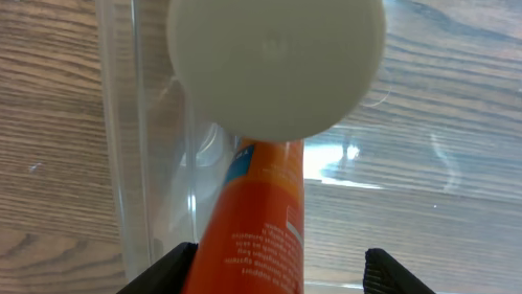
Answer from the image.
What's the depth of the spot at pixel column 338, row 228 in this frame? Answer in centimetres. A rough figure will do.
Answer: approximately 20 cm
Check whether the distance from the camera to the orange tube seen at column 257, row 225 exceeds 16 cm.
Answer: nope
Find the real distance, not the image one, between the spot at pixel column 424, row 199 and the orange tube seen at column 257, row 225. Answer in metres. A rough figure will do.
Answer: approximately 0.14 m
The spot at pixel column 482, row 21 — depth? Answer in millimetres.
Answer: approximately 143 mm
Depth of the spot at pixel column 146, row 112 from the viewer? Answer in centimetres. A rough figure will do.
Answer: approximately 17 cm
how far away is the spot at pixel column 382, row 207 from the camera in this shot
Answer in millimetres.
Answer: approximately 187 mm
